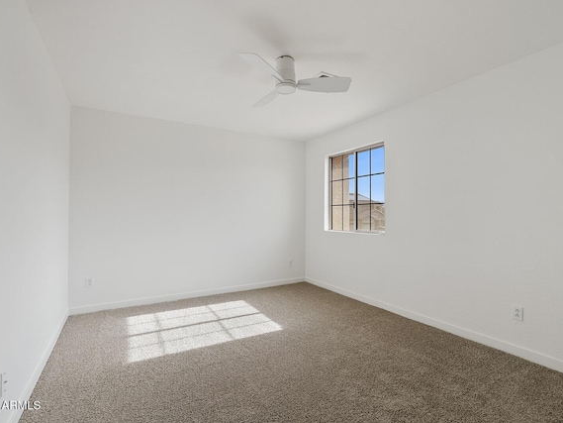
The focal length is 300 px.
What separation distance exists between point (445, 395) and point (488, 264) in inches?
50.8

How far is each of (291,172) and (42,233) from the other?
3.51 metres

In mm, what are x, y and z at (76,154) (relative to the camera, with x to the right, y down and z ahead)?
(-2400, -673, 3532)

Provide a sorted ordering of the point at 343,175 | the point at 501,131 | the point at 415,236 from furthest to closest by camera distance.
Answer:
the point at 343,175, the point at 415,236, the point at 501,131

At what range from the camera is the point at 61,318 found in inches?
121

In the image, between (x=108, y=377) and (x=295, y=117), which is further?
(x=295, y=117)

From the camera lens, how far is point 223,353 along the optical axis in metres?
2.54

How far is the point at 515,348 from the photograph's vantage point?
7.92 ft

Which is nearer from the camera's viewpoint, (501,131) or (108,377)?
(108,377)

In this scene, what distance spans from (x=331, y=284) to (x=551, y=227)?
282 centimetres

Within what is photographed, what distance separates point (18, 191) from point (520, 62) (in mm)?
3716

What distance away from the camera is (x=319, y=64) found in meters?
2.54

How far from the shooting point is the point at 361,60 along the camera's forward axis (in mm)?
2474

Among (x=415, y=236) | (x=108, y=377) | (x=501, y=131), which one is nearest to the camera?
(x=108, y=377)

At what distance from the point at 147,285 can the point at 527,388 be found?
393cm

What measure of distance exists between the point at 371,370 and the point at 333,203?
9.43ft

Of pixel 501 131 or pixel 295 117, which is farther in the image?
pixel 295 117

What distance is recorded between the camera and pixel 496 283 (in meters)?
2.56

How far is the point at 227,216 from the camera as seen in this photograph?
14.7ft

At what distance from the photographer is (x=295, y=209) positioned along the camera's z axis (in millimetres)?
5098

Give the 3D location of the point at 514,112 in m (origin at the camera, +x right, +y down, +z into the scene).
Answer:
(1.95, -0.83, 2.46)

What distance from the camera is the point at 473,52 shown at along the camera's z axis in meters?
2.31

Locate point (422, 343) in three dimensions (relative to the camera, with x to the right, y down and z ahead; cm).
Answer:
(127, 119, 266)
